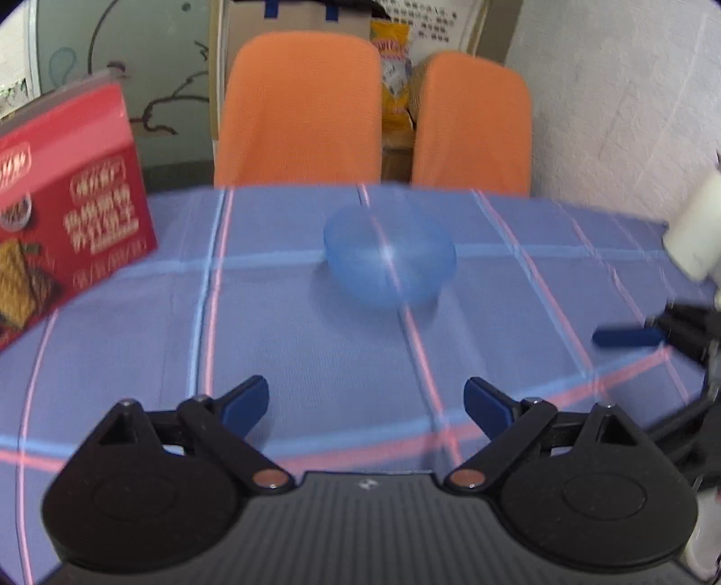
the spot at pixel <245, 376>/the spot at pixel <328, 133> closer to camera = spot at pixel <245, 376>
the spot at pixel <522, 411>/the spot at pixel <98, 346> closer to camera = spot at pixel <522, 411>
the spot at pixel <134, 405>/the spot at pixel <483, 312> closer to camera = spot at pixel <134, 405>
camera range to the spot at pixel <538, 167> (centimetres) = 98.4
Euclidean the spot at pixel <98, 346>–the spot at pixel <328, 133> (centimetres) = 63.1
